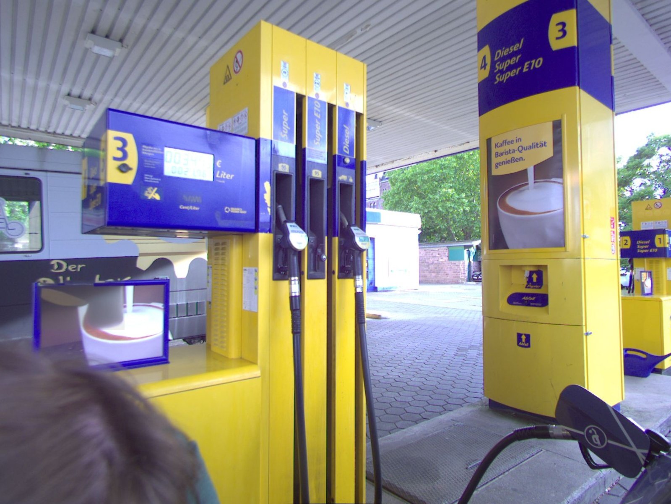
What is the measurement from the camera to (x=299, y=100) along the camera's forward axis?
146 centimetres

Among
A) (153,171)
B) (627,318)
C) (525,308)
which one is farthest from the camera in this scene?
(525,308)

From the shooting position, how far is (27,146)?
4473mm

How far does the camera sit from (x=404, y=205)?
39.3m

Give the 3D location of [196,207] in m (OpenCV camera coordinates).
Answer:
(-0.42, -0.13, 1.26)

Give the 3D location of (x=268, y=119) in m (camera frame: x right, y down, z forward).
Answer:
(-0.33, -0.63, 2.04)

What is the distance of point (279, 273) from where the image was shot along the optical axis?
21.0m

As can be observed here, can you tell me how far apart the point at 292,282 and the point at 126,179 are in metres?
18.8

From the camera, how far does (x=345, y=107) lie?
1.64 meters

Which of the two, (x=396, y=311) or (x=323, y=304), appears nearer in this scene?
(x=323, y=304)

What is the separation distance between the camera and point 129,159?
125 cm

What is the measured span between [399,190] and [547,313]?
1107 inches

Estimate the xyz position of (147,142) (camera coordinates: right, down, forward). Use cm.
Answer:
(-62, -35, 137)

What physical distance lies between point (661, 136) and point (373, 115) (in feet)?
90.4

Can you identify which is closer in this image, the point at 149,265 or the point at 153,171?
the point at 153,171

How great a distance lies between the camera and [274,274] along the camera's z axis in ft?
67.6

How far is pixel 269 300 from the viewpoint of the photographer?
18.0m

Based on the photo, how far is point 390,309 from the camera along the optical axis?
45.0ft

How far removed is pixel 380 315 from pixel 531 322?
391cm

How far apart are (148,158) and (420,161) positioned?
12.6m

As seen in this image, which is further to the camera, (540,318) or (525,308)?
(525,308)

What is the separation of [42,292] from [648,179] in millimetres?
28059

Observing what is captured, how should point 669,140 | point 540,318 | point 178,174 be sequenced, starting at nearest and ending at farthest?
1. point 178,174
2. point 540,318
3. point 669,140
